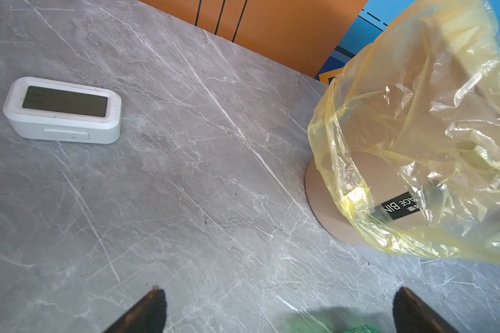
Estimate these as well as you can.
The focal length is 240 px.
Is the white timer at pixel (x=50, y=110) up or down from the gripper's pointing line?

up

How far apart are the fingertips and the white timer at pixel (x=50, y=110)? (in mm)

285

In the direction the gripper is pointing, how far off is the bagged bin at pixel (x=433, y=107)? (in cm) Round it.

11

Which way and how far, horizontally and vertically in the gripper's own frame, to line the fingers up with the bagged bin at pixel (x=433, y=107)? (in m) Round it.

0.11 to the right, then 0.05 up

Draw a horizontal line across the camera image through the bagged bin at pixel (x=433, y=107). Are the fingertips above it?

no

